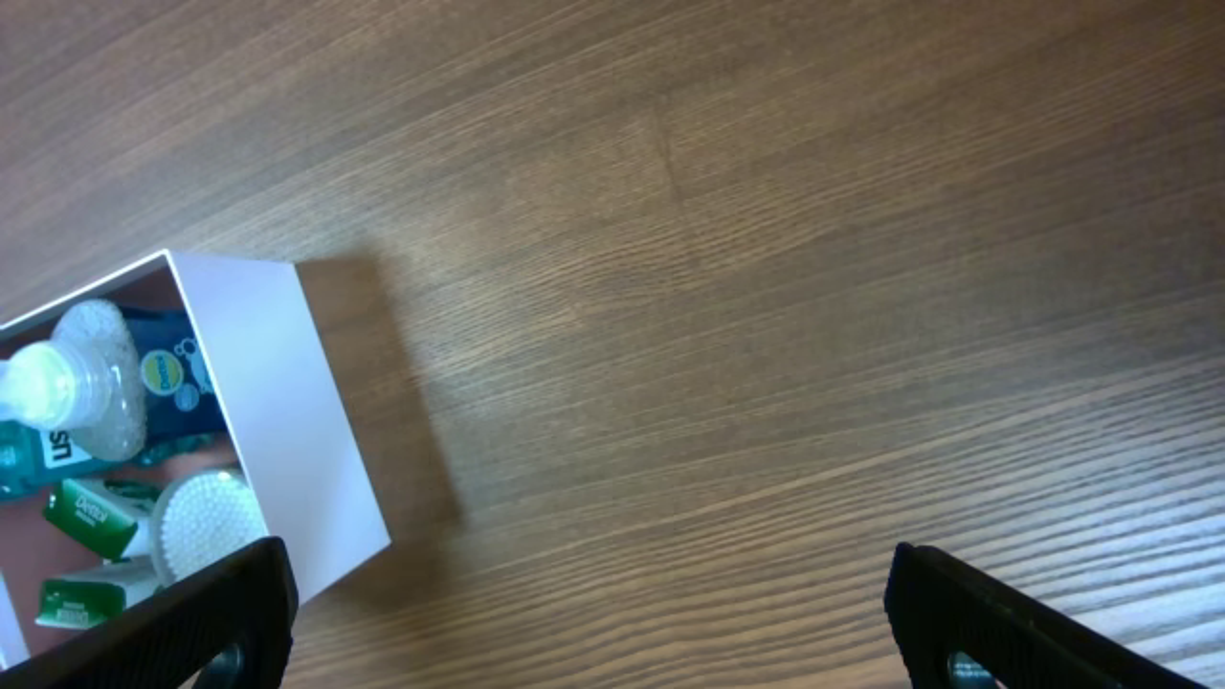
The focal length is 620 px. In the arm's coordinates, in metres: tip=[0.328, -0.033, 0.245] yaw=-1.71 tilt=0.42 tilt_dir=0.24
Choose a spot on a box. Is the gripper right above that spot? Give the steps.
Box: pixel (240, 295)
Going straight down, the gripper lands at: (683, 387)
Offset right in the image: about -0.240 m
Offset up in the image: about 0.050 m
Image right, in the arm's axes = (cos(yaw), sin(yaw)) = (cos(-1.71), sin(-1.71)) = (-0.139, -0.990)
Image up, in the arm's axes = (-sin(yaw), cos(yaw)) = (0.990, -0.139)
Move = offset right * image right + offset up * image up = -0.240 * (-0.139, -0.990) + 0.050 * (0.990, -0.139) = (0.083, 0.231) m
Target = tip + move = (0.328, -0.033) + (0.083, 0.231) = (0.411, 0.198) m
Length of the move = sqrt(0.083^2 + 0.231^2) = 0.245 m
Lined up (within 0.02 m)? 0.245 >= 0.02, so no
